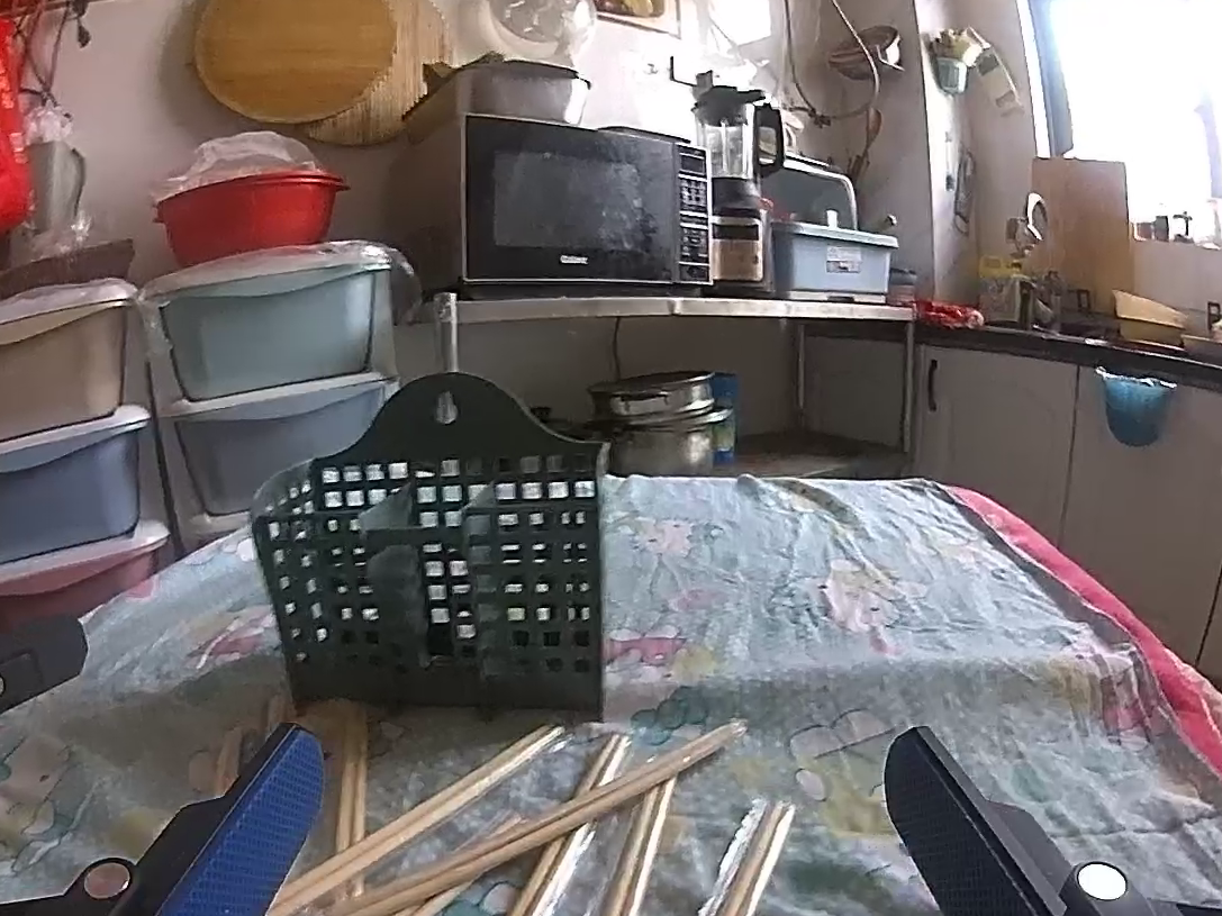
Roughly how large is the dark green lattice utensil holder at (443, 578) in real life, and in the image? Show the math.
Actual span ≈ 17.5 cm
Opposite edges: (424, 704), (430, 375)
Span in pixels = √((430 - 424)² + (704 - 375)²) = 329 px
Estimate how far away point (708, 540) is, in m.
0.57
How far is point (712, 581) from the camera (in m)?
0.49
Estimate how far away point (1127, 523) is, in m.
1.16
